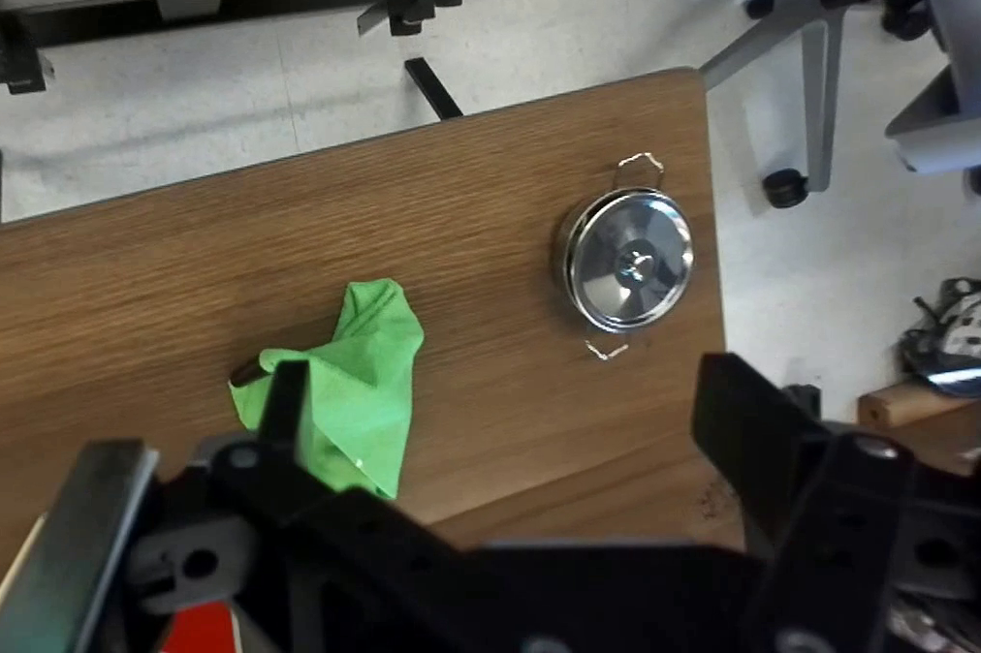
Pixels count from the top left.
**Could you tell me whether the steel pot would fit into a gap 200 mm wide?**
Yes

**Measure the straight-line distance from the green towel at column 350, row 448 to the steel pot at column 621, row 259. Answer in millimetres. Number only.**
220

